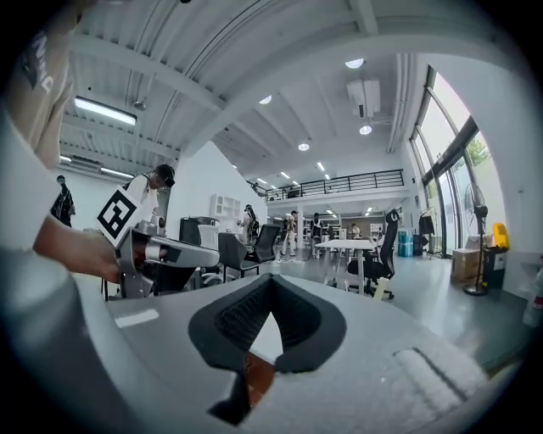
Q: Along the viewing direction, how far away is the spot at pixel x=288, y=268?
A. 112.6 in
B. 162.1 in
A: A
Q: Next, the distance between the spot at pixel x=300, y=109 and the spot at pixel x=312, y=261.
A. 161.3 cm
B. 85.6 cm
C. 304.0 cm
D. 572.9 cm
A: D
